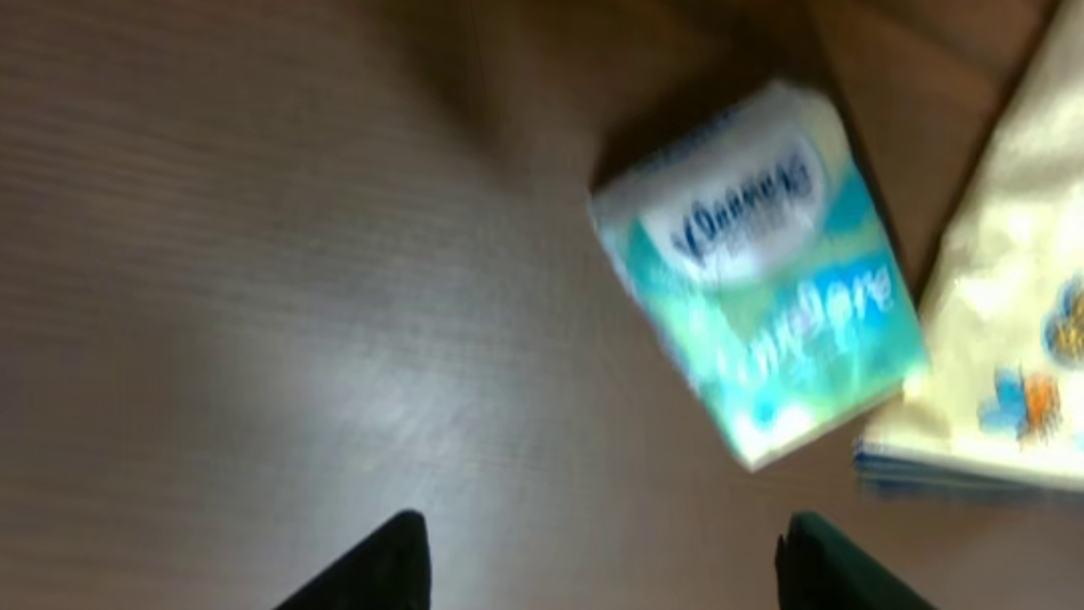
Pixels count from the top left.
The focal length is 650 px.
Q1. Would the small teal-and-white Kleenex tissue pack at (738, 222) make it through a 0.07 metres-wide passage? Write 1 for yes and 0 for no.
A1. 1

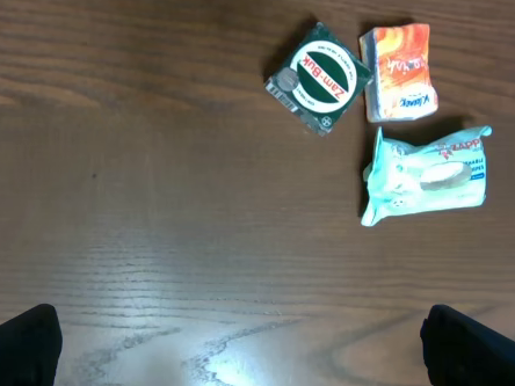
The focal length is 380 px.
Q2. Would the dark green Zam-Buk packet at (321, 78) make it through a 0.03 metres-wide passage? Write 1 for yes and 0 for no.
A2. 0

